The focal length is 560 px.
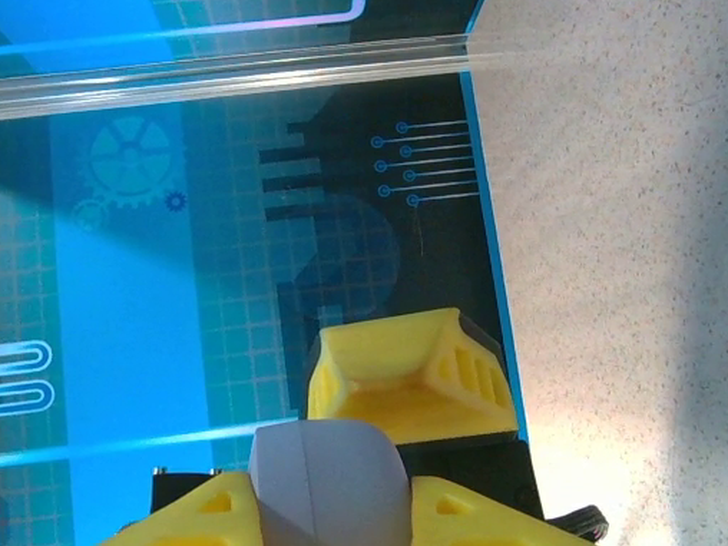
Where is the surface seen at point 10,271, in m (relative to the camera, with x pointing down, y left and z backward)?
(-0.002, 0.495, -0.755)

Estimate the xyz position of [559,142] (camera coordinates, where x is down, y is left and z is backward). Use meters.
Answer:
(-0.122, -0.183, -0.543)

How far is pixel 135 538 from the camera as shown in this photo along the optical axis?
0.069 m

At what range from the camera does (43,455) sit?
2.332 feet

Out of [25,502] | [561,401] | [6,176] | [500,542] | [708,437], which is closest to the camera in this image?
[500,542]

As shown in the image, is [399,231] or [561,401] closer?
[561,401]

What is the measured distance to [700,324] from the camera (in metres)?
0.374

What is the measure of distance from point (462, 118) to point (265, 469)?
82.1 centimetres

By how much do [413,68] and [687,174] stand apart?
0.533m

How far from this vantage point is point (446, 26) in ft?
2.665

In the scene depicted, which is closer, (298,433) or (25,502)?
(298,433)

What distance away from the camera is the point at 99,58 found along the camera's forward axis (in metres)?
0.765

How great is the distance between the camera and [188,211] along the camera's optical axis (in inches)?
31.09

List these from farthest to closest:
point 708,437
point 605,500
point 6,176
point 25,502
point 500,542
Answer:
point 6,176 → point 25,502 → point 605,500 → point 708,437 → point 500,542

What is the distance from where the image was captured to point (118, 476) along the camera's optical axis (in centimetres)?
71.2

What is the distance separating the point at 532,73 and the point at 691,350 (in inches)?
13.06

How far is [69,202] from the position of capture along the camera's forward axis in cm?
78.2

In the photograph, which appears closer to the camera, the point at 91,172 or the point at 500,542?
the point at 500,542

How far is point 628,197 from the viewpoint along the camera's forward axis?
442 mm

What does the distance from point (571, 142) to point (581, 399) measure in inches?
9.56

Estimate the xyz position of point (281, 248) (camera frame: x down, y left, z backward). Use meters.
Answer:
(-0.034, 0.117, -0.788)

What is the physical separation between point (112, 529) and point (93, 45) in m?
0.641

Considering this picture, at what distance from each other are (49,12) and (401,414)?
747 mm
